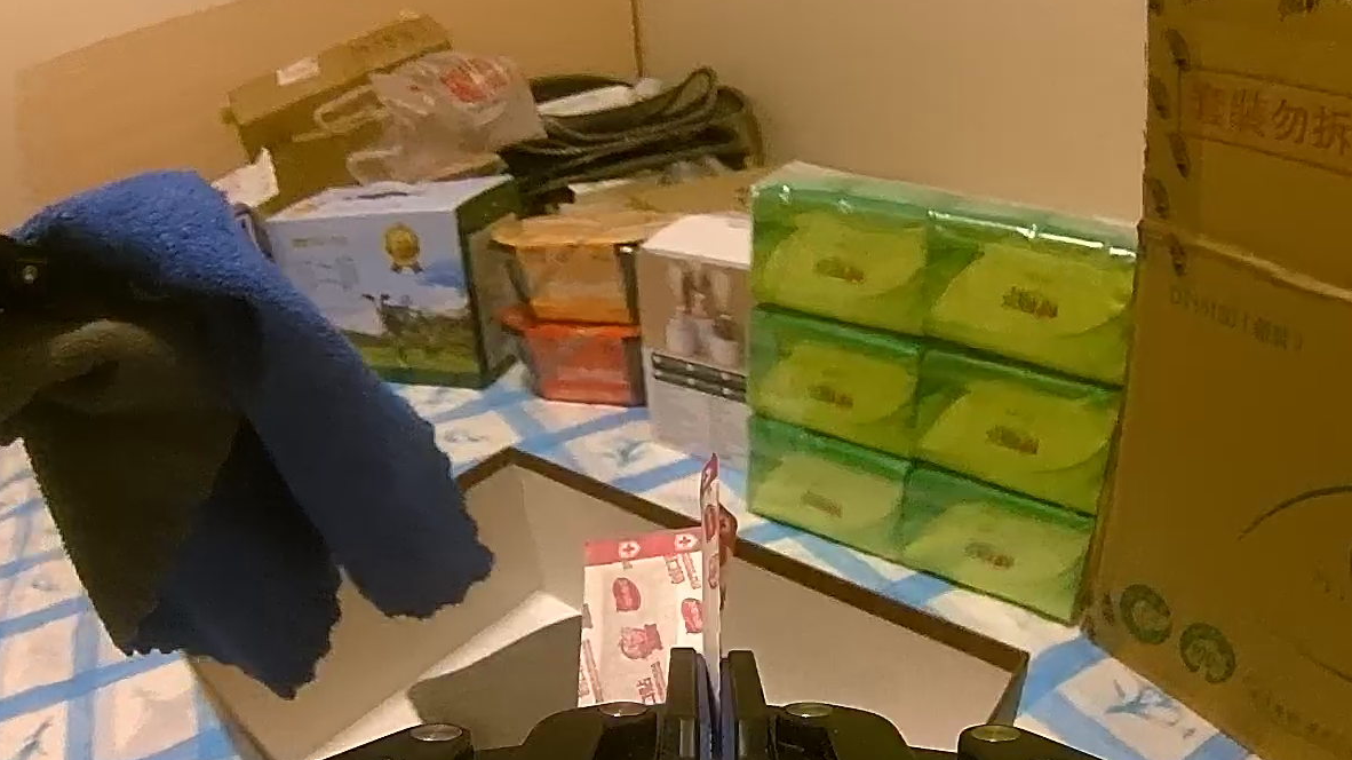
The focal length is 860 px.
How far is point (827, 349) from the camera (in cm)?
56.2
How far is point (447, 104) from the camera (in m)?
1.23
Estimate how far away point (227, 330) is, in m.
0.21
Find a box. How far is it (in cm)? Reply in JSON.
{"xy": [694, 264], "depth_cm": 64.2}
